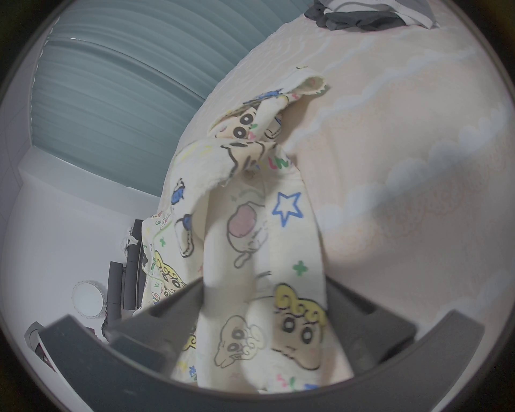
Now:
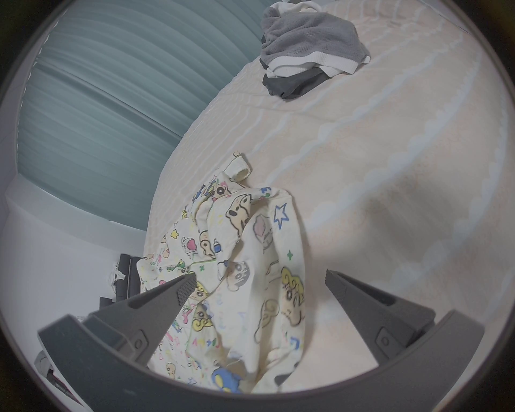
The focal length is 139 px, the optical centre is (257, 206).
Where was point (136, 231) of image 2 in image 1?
[153, 197]
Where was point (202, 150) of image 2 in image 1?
[236, 94]
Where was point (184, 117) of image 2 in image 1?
[211, 80]
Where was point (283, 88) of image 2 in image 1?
[358, 18]
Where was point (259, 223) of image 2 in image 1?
moved
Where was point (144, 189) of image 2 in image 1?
[165, 156]
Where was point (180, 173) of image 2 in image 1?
[206, 126]
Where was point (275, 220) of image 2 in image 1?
moved
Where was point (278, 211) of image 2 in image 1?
moved
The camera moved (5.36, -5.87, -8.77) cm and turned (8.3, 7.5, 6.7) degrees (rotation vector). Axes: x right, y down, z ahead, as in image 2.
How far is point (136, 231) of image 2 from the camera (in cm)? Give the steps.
Same point in image 1: (153, 197)
Lens distortion: too large to triangulate
Depth ≈ 177.1 cm
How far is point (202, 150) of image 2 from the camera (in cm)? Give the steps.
Same point in image 1: (236, 94)
Lens distortion: too large to triangulate
Depth ≈ 42.7 cm
